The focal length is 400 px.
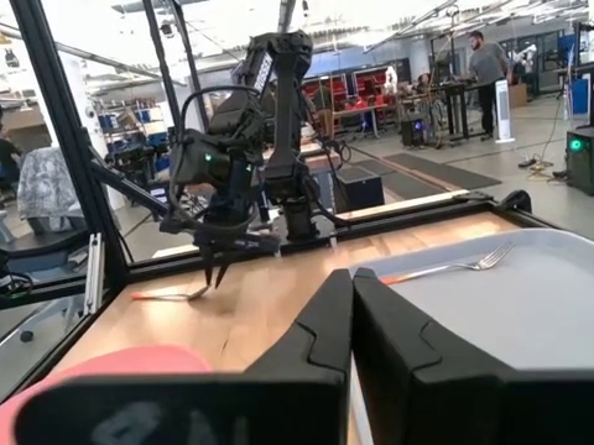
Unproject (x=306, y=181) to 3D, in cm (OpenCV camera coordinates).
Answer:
(1.8, -7.7, 74.4)

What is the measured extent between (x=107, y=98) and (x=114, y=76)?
288 mm

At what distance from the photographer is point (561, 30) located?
202.56 inches

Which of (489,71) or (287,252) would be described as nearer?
(287,252)

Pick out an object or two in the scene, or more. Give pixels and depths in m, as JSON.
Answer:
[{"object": "table", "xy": [457, 85], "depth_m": 5.191}]

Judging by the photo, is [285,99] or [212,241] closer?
[212,241]

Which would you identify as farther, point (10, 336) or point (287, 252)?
point (10, 336)

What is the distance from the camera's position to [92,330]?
61.1 centimetres

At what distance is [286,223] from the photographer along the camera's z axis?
0.790 m

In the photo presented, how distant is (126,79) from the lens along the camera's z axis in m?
4.930

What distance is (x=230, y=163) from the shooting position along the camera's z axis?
0.596 meters

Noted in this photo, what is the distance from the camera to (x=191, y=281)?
2.406 ft

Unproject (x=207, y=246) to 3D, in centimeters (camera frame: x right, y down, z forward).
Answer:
(-13.9, 3.8, 63.0)

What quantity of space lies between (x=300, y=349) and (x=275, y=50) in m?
0.710

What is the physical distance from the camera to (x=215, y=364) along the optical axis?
457 mm

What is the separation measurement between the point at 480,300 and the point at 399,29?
550.0 centimetres

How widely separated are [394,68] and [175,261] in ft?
17.104

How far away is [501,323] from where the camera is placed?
1.348ft
